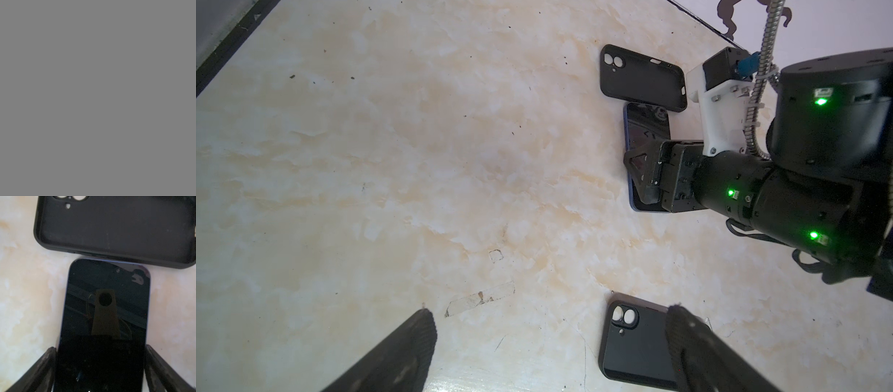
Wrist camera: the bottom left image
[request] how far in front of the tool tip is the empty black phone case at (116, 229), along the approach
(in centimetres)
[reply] Roughly 5.5 centimetres ahead of the tips.
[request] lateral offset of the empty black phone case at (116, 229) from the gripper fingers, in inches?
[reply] 0.7 inches right or so.
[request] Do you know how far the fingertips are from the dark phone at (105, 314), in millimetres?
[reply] Close to 31 millimetres.
